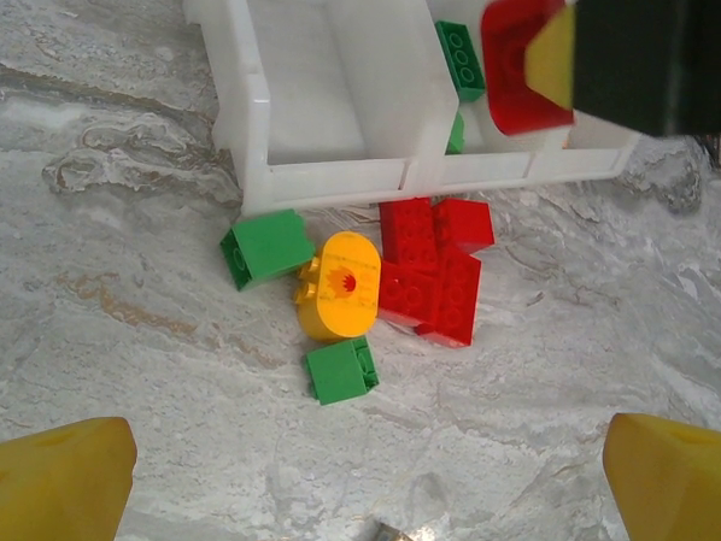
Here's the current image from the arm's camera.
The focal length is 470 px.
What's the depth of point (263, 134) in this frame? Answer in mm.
roughly 238 millimeters
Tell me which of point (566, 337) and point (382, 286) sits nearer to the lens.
point (382, 286)
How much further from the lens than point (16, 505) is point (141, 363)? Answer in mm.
roughly 178 millimeters
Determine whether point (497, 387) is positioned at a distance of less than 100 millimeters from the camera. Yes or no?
no
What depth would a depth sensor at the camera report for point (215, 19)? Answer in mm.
roughly 258 millimeters
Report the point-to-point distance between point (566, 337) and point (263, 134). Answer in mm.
roughly 298 millimeters
